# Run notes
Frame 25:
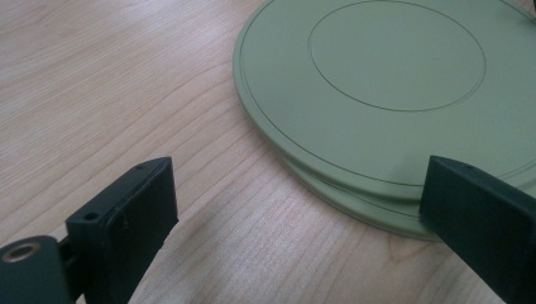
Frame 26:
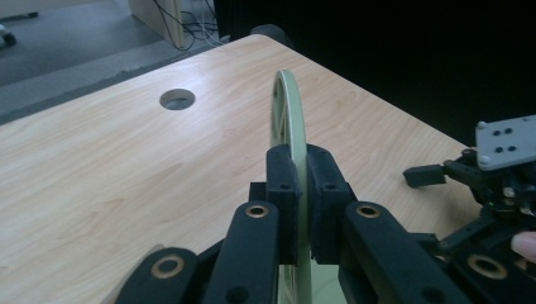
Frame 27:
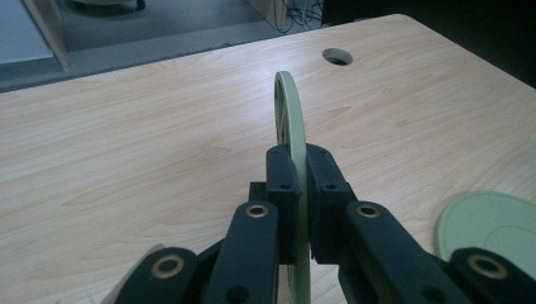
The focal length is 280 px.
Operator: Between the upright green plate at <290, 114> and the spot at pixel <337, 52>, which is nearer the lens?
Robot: upright green plate at <290, 114>
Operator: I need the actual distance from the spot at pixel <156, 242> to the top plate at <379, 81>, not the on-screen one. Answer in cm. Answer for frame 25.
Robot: 10.3
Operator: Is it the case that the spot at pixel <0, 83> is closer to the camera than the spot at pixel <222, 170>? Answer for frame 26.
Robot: no
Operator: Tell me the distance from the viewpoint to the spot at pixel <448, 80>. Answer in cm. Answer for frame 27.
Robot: 42.3
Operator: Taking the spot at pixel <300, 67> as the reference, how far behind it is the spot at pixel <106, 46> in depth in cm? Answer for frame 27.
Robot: 98.4
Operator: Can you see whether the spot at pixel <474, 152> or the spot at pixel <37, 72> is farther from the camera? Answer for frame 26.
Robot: spot at pixel <37, 72>
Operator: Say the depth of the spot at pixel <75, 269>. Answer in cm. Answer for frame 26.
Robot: 23.3
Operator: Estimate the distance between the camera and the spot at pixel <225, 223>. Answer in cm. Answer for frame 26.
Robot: 27.4
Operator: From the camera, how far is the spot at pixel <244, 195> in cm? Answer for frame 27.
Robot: 26.0
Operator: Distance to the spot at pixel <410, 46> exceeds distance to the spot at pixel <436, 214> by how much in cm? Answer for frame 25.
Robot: 4.8
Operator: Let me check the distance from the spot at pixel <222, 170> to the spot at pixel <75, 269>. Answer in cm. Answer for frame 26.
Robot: 16.1
